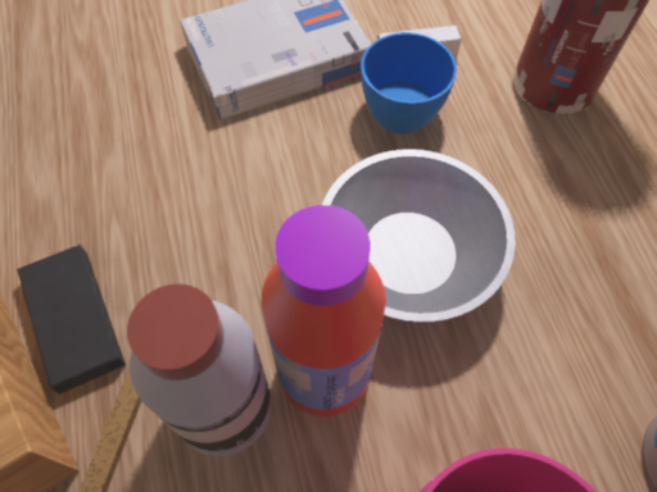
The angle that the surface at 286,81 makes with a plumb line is 1°.
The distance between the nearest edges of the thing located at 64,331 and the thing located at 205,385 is 1.2 inches.
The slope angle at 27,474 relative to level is 90°.
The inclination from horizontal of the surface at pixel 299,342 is 69°.
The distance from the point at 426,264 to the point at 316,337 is 5.4 inches.
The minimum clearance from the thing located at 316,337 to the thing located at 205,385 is 0.2 inches.
